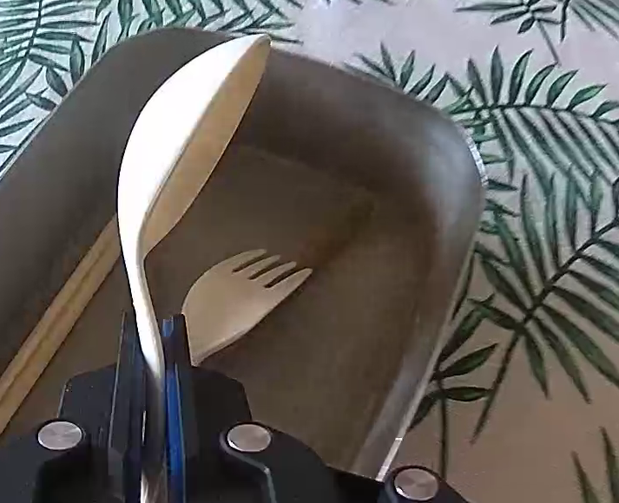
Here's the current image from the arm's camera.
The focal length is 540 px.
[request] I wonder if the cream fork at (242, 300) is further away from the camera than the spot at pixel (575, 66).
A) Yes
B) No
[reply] B
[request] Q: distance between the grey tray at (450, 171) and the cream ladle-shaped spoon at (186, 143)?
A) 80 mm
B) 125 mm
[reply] A
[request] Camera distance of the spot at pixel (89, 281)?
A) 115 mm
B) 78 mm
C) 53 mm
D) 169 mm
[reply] D
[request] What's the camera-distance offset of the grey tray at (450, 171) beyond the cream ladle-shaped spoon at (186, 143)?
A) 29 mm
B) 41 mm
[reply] B
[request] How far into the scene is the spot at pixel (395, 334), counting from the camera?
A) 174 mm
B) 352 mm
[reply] A
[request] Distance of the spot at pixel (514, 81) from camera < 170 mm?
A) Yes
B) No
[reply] B
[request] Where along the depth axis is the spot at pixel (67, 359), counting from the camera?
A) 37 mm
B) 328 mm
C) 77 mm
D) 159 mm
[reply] D
